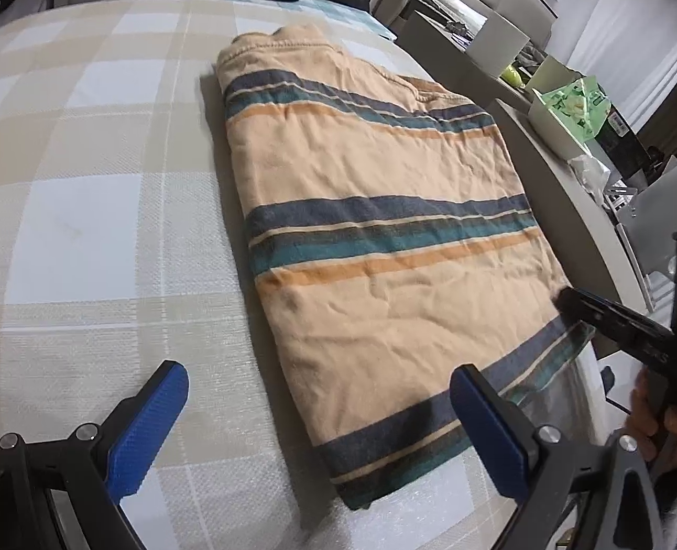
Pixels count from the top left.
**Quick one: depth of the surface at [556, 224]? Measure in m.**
about 0.348 m

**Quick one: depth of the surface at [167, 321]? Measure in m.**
about 0.133 m

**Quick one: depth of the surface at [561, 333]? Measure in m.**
about 0.219 m

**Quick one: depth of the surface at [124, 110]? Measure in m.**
about 0.176 m

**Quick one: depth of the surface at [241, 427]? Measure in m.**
about 0.126 m

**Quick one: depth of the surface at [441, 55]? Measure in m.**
about 0.607 m

